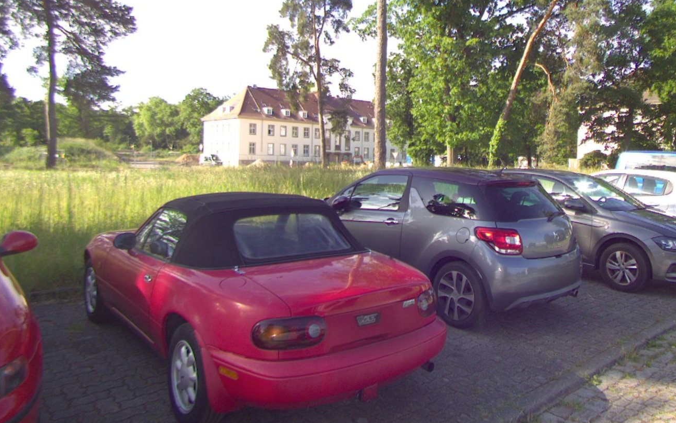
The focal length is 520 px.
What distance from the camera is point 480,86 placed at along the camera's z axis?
4088cm

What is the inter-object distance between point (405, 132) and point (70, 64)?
4217 cm

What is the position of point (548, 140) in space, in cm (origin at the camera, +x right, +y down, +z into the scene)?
(1699, -545, 3971)

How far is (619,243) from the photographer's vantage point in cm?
631

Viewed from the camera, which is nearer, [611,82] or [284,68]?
[611,82]

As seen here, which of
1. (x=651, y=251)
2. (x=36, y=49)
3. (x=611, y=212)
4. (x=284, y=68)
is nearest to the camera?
(x=651, y=251)

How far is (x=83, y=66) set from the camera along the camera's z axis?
4217cm

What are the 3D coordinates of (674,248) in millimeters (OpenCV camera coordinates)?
(4010, 431, 5817)

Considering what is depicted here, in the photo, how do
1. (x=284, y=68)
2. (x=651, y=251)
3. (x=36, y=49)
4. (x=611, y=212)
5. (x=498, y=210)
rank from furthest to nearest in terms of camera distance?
(x=284, y=68), (x=36, y=49), (x=611, y=212), (x=651, y=251), (x=498, y=210)

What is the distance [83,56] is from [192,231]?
44603mm

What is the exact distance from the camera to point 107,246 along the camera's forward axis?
4.18 meters

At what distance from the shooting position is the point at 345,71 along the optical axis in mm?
53827

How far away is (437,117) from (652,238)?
4089 cm

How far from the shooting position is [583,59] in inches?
1553

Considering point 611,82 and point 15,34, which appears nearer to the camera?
point 15,34

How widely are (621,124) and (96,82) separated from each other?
46139mm

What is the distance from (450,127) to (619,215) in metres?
38.2

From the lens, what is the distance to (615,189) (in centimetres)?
753

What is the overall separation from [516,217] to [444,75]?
136 feet

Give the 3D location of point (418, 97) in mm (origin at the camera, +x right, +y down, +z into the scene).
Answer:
(7490, -10065, 46465)

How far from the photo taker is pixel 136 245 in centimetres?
403

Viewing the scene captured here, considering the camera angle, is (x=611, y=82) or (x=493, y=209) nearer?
(x=493, y=209)

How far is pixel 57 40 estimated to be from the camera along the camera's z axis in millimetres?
43039
